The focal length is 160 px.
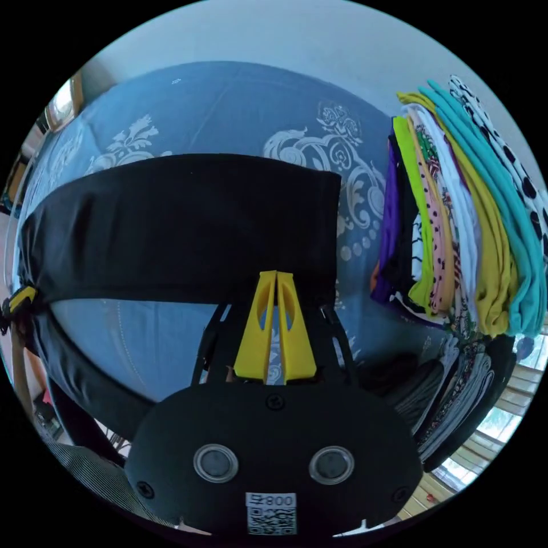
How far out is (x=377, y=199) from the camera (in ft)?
0.71

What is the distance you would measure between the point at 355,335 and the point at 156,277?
28.3 cm

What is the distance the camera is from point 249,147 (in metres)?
0.18

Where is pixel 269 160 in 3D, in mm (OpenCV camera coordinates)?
(-8, -151, 172)

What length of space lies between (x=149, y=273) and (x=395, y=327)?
15.02 inches

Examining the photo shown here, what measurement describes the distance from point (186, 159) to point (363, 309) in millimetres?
321

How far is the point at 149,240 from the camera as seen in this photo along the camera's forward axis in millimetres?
156

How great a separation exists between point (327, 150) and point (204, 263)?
248 millimetres

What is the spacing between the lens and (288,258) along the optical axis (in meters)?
0.18

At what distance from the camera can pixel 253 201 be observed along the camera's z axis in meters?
0.17

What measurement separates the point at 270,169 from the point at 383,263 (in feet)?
0.62

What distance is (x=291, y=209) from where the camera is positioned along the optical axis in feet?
0.59

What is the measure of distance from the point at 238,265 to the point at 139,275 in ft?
0.42

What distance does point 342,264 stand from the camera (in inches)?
8.10

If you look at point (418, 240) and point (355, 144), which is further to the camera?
point (355, 144)

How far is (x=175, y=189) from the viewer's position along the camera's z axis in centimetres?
15.7

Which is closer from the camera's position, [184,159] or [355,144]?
[184,159]

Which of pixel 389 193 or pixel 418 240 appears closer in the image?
pixel 418 240

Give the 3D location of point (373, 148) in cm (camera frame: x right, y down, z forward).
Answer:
(18.9, -25.2, 21.3)

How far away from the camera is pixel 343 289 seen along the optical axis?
8.15 inches

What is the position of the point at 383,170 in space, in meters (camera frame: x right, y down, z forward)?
(0.200, -0.202, 0.217)
